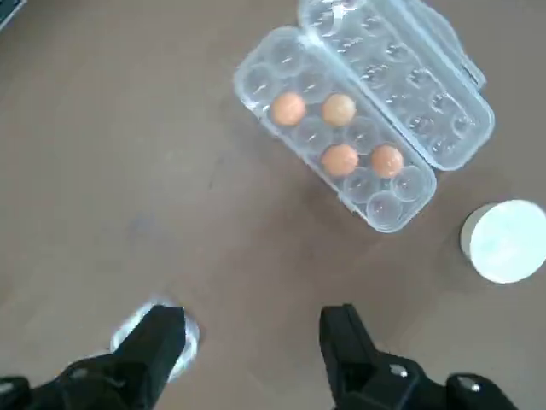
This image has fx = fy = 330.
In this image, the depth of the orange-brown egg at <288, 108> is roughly 40.5 centimetres.
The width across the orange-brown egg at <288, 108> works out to 4.2 centimetres.
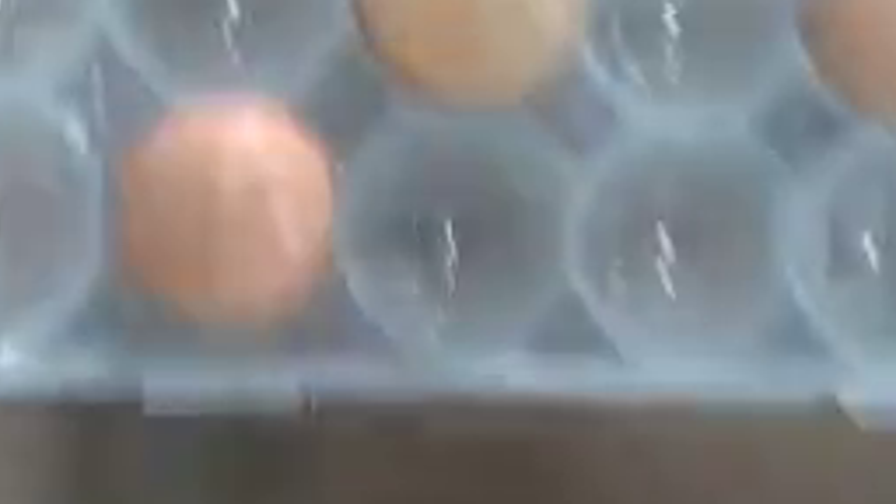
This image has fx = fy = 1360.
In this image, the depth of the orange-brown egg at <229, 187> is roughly 24.0 centimetres.
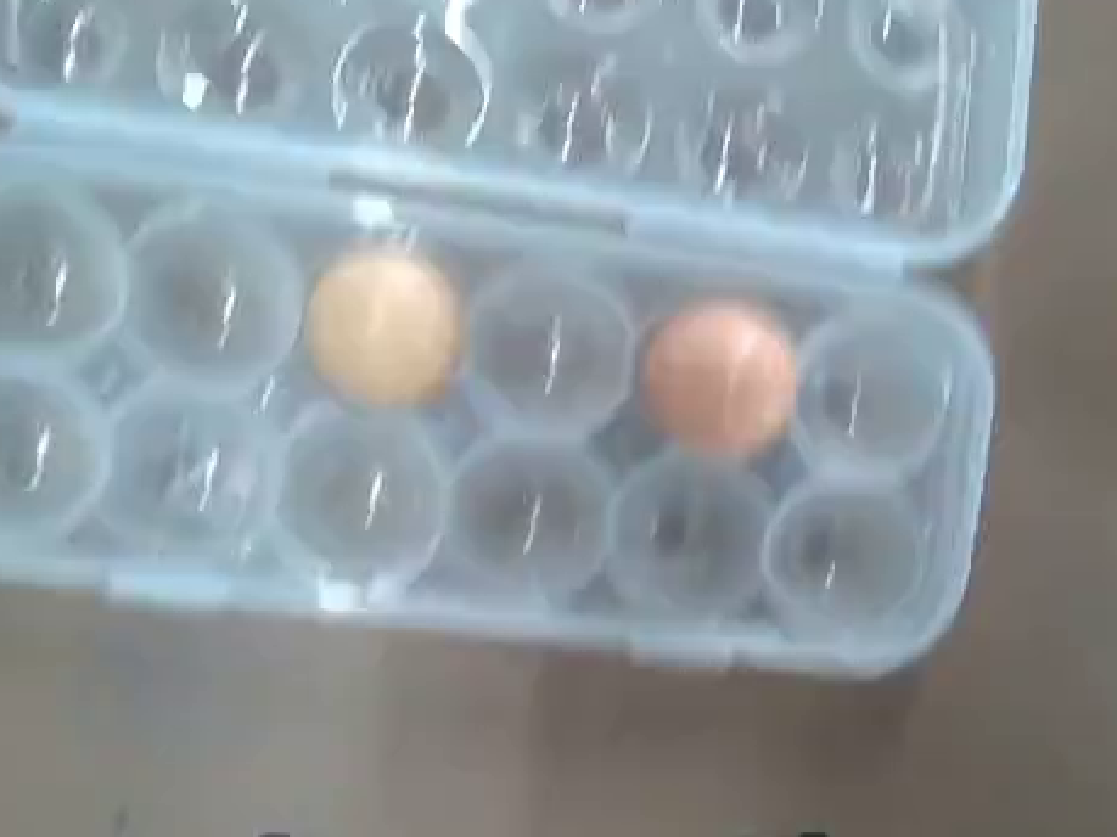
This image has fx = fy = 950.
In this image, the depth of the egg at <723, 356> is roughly 25.2 centimetres.
